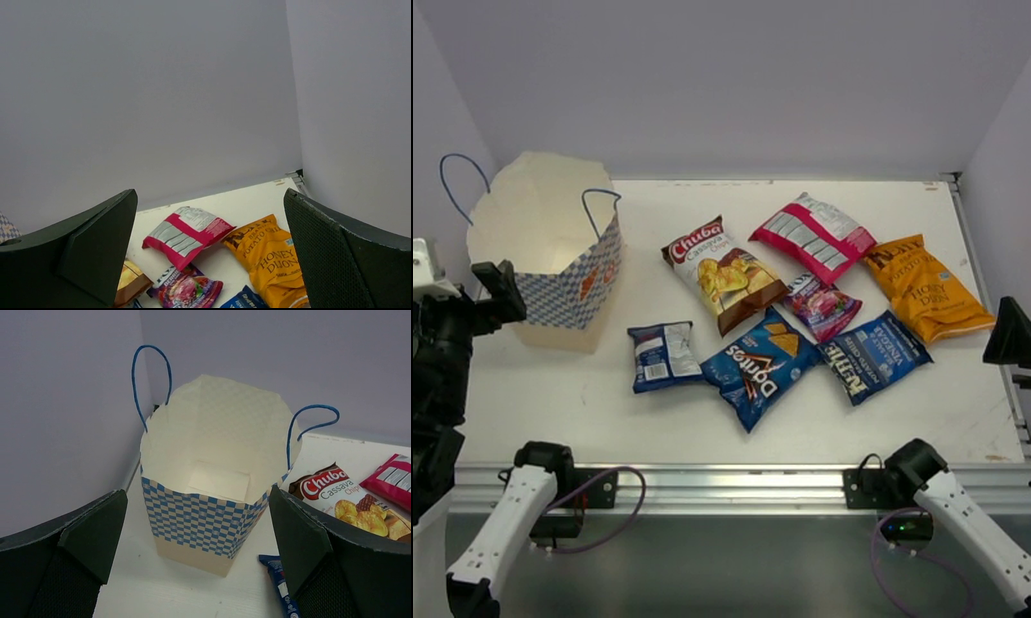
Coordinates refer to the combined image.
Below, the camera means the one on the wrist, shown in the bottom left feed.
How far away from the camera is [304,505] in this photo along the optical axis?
0.399ft

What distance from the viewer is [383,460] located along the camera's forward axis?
2.409 ft

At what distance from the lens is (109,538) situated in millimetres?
123

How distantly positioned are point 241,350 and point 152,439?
417mm

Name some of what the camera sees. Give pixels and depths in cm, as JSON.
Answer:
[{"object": "paper bag", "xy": [205, 515], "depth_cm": 35.2}]

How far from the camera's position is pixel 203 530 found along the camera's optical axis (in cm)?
39.0

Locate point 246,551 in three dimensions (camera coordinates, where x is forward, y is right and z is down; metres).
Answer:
(0.549, 0.081, 0.188)

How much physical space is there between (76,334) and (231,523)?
0.397 meters

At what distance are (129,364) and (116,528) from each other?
0.601 meters

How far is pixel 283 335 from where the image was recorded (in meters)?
0.621

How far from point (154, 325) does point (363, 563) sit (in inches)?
28.82

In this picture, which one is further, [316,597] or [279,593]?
[279,593]

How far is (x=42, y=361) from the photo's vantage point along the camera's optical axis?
1.143 feet

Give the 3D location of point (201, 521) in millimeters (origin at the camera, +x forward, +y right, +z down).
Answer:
(370, -12, 82)

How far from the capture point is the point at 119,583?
0.500 meters

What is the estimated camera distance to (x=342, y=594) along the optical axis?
0.072 metres

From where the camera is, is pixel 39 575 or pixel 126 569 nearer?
pixel 39 575
